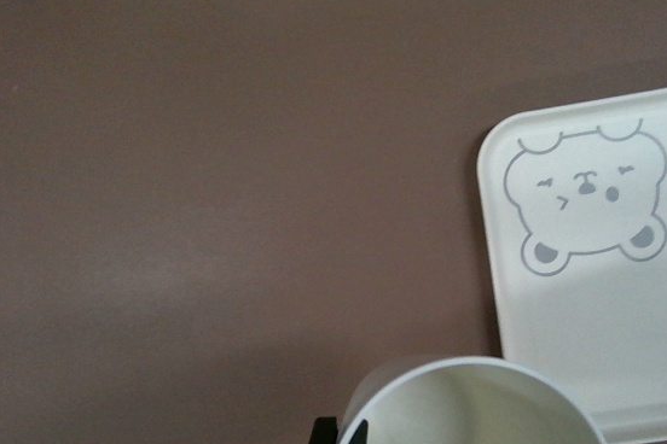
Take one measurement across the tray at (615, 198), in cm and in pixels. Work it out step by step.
True span ≈ 22.1 cm
Edge pixels: (611, 99), (656, 439)
Apparent span = √((656 - 611)² + (439 - 99)²) = 343 px
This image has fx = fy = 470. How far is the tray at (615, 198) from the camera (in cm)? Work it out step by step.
Distance from the camera = focal length × true span / apparent span = 470 × 22.1 / 343 = 30.3 cm
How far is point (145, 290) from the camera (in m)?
0.322
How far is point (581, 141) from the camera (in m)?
0.296
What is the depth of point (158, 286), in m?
0.322
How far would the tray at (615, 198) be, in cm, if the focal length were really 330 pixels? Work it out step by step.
Distance from the camera = focal length × true span / apparent span = 330 × 22.1 / 343 = 21.3 cm
